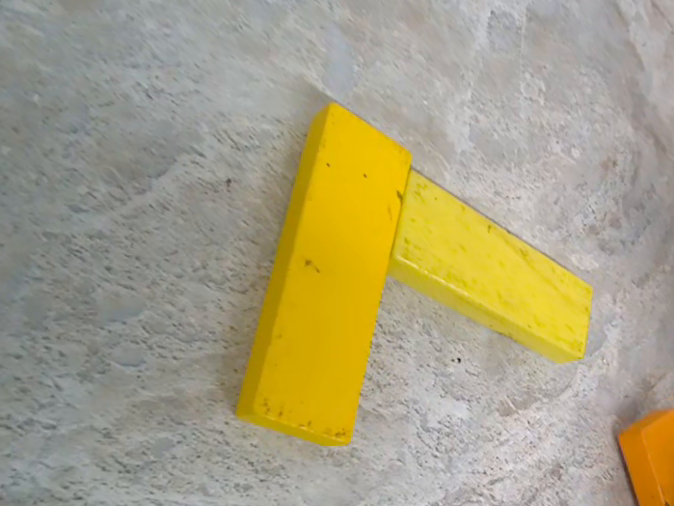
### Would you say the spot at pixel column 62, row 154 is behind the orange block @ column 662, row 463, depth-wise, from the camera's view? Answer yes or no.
No

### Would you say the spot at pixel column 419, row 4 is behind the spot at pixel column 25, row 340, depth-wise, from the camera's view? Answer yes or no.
Yes

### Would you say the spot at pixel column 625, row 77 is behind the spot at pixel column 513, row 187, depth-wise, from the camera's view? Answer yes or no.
Yes

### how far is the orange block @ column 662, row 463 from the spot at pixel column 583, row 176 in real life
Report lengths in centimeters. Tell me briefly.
That's roughly 11.8cm.

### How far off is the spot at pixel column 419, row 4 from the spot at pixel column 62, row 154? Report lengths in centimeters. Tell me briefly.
I'd say 12.8cm.

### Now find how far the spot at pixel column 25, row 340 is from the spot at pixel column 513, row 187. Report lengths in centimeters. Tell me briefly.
16.4cm or so.

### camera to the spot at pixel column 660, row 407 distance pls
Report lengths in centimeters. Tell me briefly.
The camera is 26.0cm from the spot at pixel column 660, row 407.

